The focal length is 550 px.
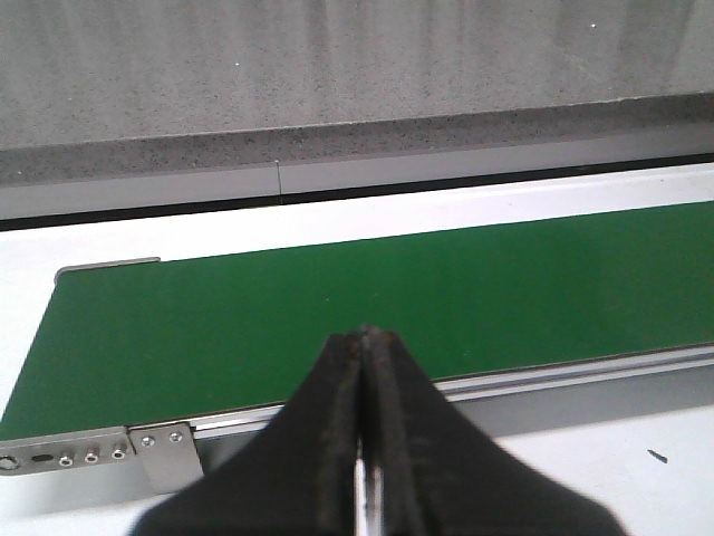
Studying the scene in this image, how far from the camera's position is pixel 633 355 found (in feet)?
1.155

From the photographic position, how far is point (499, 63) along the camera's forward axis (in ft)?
2.240

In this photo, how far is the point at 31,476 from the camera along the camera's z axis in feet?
1.204

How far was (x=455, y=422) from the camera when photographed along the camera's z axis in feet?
0.262

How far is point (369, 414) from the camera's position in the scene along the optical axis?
4.10 inches

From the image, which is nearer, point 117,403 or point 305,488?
point 305,488

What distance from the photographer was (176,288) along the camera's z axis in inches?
16.14

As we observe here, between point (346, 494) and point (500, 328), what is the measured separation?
0.314 m

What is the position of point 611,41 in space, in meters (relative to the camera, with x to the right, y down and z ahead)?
(0.339, -0.268, 0.735)

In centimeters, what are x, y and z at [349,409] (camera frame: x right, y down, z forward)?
(-0.1, 2.6, 8.7)

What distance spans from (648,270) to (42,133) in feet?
1.848

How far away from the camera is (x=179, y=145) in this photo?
21.72 inches

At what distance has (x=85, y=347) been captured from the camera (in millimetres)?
366

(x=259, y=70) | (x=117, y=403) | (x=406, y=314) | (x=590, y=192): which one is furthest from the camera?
(x=259, y=70)

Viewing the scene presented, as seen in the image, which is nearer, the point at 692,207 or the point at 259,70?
the point at 692,207

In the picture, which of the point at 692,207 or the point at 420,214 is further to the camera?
the point at 420,214

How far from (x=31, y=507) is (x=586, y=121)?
23.77 inches

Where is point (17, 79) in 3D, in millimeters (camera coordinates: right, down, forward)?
(-409, -196, 663)

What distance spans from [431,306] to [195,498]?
0.336 m

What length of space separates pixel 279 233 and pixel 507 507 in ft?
1.725

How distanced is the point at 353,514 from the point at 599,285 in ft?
1.224

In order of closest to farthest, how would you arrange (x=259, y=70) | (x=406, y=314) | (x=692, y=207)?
1. (x=406, y=314)
2. (x=692, y=207)
3. (x=259, y=70)

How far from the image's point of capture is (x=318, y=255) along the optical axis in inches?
17.22
